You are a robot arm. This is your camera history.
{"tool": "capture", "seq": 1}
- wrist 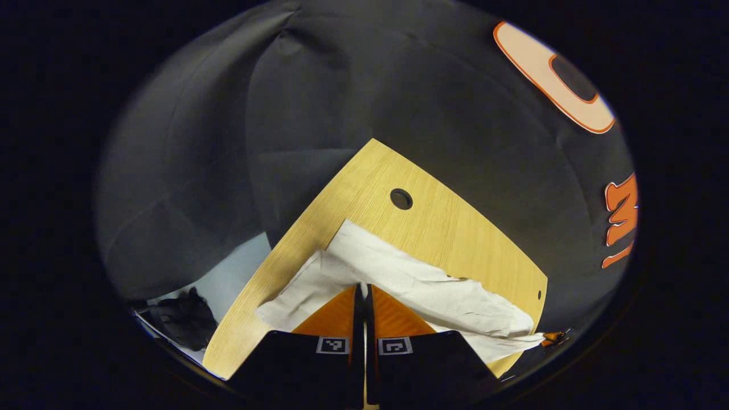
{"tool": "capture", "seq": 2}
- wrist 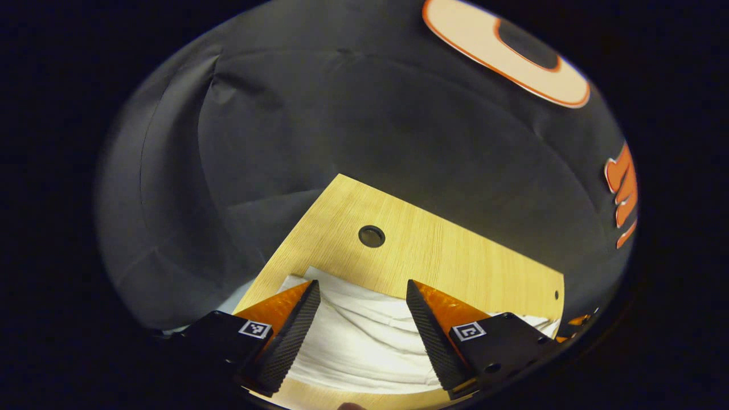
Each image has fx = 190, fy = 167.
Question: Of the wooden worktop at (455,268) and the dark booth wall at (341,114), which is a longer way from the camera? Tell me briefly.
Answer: The wooden worktop is deeper.

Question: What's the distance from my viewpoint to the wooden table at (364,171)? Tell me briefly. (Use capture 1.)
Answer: Its depth is about 0.391 metres.

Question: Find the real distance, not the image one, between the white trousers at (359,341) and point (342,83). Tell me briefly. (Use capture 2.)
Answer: Estimated: 0.449 metres.

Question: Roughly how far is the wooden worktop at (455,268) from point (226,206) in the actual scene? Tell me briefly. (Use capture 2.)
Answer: Somewhere around 0.547 metres.

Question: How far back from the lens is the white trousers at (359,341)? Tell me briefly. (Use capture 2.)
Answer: Somewhere near 0.200 metres.

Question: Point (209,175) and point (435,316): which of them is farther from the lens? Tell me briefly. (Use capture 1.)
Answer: Probably point (209,175).

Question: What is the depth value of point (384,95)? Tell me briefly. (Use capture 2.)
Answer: Point (384,95) sits about 0.230 metres away.

